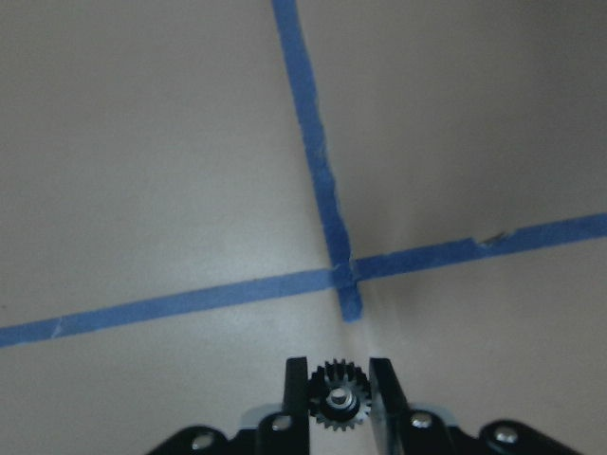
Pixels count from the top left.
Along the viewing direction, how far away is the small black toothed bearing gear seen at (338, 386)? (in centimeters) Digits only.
14.1

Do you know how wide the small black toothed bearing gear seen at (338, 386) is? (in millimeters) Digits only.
19

